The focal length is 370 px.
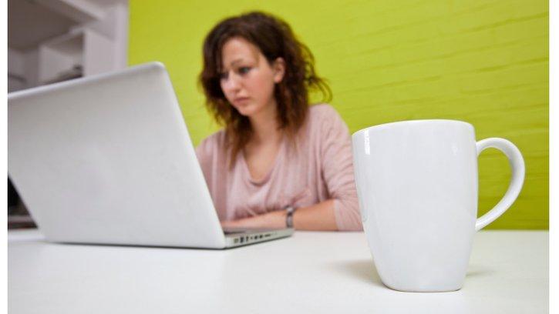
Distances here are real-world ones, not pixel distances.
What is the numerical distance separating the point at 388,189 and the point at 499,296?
0.34 feet

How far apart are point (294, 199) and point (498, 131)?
64 centimetres

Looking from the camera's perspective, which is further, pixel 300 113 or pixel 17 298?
pixel 300 113

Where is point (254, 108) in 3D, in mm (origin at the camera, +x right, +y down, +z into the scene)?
(-95, -179, 1382)

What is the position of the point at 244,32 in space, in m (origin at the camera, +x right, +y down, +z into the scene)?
(-0.13, -0.45, 1.35)

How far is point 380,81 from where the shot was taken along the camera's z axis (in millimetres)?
1127

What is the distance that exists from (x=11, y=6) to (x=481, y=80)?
2.41m

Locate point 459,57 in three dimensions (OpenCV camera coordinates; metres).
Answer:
(0.50, -0.28, 1.03)

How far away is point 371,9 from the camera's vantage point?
1.16 metres

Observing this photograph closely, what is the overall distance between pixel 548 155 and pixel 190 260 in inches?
37.1

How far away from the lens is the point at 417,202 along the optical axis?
0.89ft

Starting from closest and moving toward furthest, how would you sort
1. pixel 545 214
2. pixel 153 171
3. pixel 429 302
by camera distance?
pixel 429 302 < pixel 153 171 < pixel 545 214

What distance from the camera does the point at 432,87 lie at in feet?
3.46

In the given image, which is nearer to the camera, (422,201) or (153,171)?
(422,201)

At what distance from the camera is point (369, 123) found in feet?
3.77

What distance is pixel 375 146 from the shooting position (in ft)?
0.93

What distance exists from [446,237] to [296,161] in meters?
1.03

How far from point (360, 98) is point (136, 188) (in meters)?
0.83

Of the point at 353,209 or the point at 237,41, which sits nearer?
the point at 353,209

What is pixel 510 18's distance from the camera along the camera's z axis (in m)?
0.97

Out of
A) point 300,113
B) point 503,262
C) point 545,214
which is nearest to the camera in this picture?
point 503,262

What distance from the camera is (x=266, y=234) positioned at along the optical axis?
639mm

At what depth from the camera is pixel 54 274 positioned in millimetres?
384
